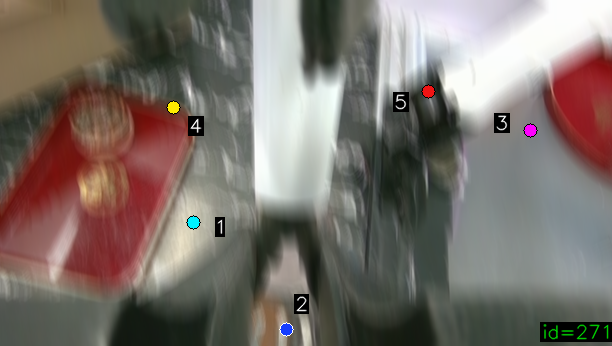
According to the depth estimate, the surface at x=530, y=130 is 653 mm from the camera.
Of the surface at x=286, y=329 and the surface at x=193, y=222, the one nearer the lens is the surface at x=286, y=329.
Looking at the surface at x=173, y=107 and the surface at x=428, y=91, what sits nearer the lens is the surface at x=428, y=91.
